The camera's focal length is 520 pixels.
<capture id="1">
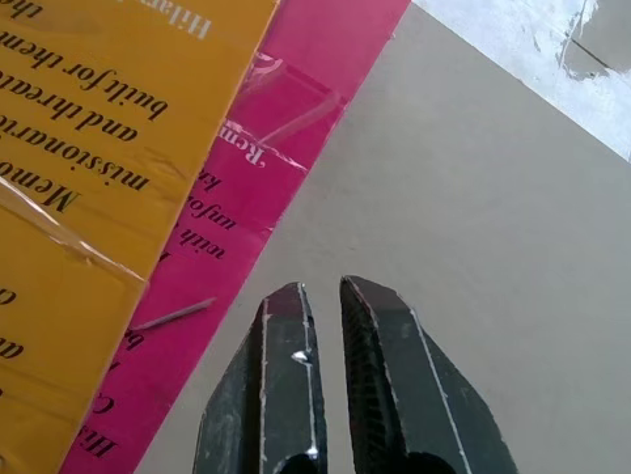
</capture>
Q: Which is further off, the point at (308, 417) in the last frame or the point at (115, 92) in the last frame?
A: point at (115, 92) in the last frame
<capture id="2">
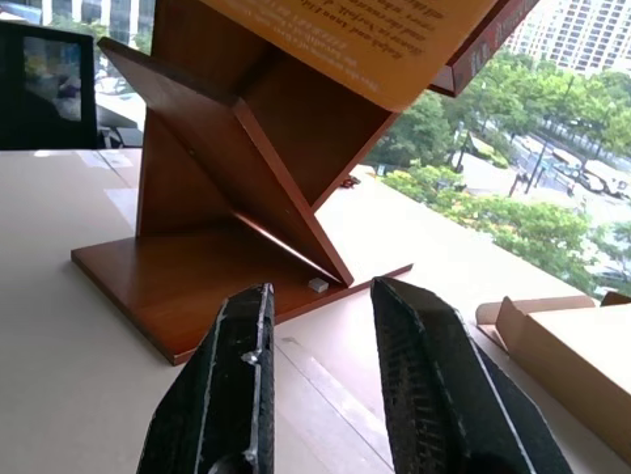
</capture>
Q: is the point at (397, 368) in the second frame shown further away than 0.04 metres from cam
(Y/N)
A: Y
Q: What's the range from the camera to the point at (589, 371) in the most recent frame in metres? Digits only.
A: 0.372
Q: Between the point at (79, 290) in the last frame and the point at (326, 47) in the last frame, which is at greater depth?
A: point at (79, 290) in the last frame
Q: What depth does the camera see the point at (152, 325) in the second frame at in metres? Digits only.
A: 0.356
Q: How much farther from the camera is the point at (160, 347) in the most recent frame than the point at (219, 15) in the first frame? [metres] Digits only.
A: 0.233
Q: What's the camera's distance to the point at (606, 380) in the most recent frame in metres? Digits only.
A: 0.361
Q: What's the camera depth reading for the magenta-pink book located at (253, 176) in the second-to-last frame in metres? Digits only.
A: 0.113
